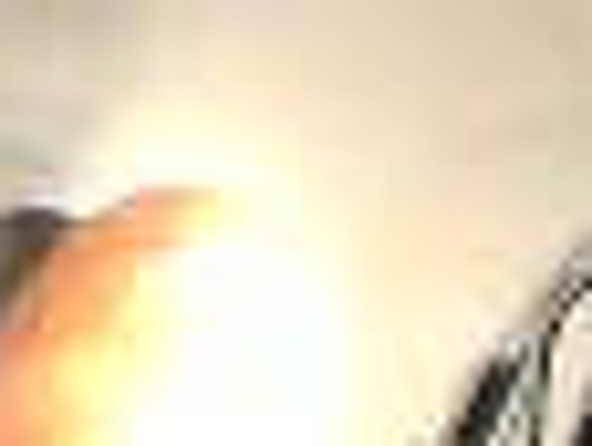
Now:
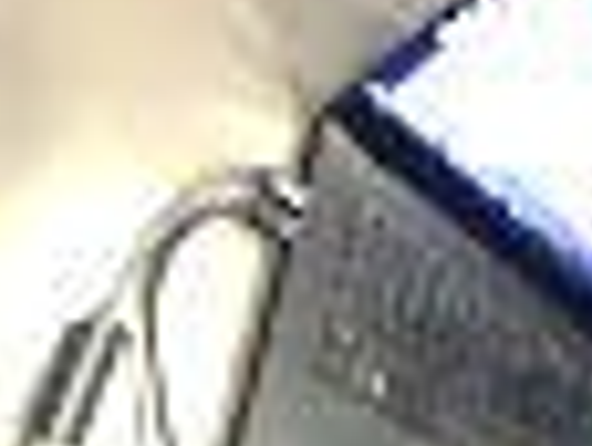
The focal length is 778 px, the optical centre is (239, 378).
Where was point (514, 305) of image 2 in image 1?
out of view
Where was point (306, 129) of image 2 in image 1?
out of view
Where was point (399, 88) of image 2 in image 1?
out of view
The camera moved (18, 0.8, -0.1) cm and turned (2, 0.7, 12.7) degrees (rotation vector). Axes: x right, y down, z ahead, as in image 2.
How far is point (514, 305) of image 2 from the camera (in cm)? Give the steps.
In image 1: out of view, so can't triangulate
Estimated depth: about 53.1 cm
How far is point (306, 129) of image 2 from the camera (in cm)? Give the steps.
In image 1: out of view, so can't triangulate
Estimated depth: about 44.9 cm
